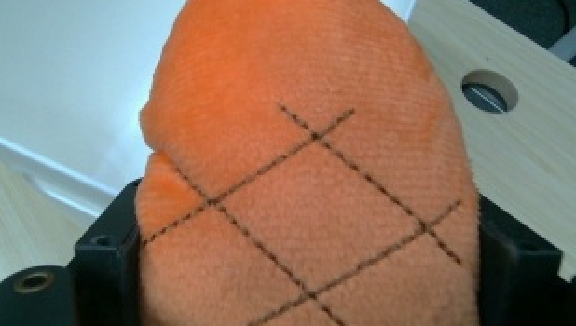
Prompt: distance from camera to the plush toy @ 308,189? Round it.
Response: The plush toy @ 308,189 sits about 7 cm away.

Prompt: distance from camera to point 297,38? Round it.
Response: Point 297,38 sits about 7 cm away.

Prompt: distance from camera to the bin @ 60,58? Round it.
Response: The bin @ 60,58 sits about 24 cm away.

Prompt: distance from camera to point 256,278? Round it.
Response: Point 256,278 sits about 7 cm away.

